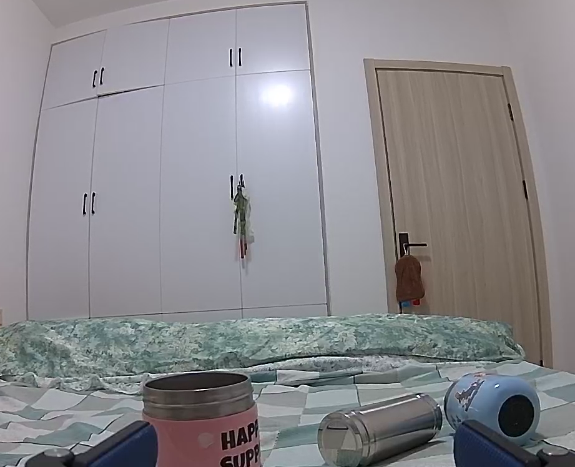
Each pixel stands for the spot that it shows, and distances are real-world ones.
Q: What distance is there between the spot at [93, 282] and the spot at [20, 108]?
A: 47.3 inches
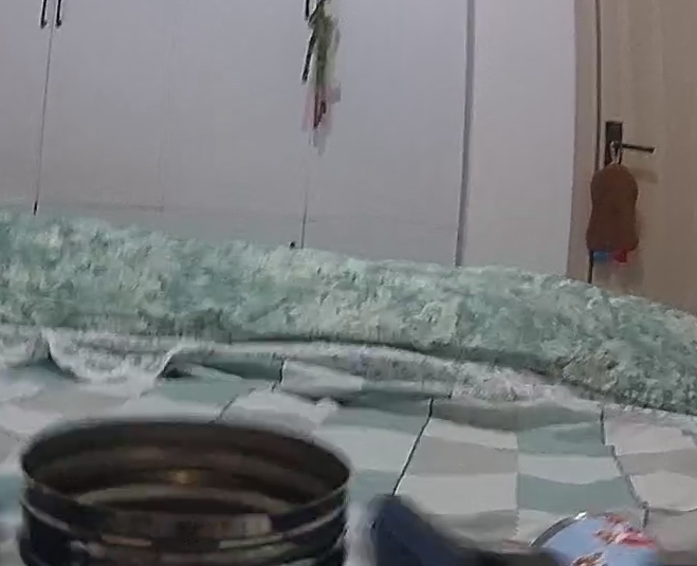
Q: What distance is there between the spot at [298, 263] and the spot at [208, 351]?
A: 8.2 inches
